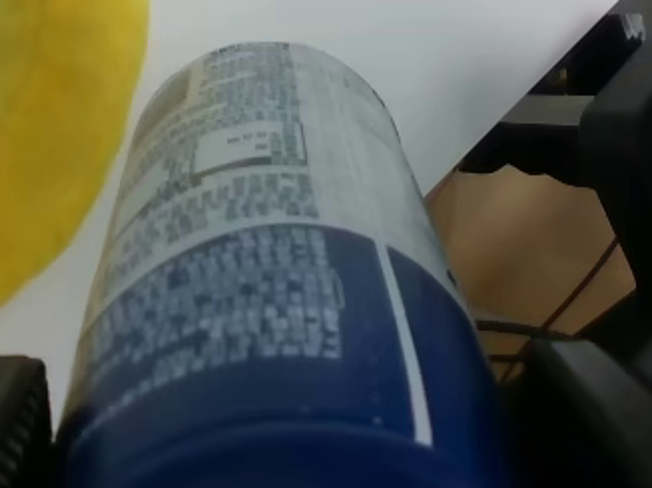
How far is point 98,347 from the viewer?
0.11 metres

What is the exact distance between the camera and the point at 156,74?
395 mm

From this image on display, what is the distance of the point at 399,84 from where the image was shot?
1.568 feet

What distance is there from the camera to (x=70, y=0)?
1.061 feet

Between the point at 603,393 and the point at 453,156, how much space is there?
40.8 cm

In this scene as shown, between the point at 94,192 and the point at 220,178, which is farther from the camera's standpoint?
the point at 94,192

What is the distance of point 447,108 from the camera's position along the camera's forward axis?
50.0cm

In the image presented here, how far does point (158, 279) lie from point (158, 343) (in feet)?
0.04

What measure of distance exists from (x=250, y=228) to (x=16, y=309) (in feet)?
0.86

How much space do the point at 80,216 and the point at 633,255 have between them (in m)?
0.28

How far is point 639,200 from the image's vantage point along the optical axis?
0.51 meters

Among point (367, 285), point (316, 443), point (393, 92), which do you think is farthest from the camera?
point (393, 92)

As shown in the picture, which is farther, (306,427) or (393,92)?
(393,92)

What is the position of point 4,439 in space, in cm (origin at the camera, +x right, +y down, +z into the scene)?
(-2.5, 1.5, 9.6)

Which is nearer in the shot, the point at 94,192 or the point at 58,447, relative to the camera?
the point at 58,447

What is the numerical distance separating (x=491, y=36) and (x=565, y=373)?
16.63 inches

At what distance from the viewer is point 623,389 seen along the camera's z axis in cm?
10.3

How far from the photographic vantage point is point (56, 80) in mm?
324

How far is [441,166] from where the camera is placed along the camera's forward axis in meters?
0.50

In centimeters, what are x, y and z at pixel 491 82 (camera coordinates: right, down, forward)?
(7.0, -6.9, 51.8)

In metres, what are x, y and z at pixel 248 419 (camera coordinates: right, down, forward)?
(-0.006, 0.013, 0.090)

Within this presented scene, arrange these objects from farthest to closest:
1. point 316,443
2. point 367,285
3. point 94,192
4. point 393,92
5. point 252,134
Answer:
1. point 393,92
2. point 94,192
3. point 252,134
4. point 367,285
5. point 316,443
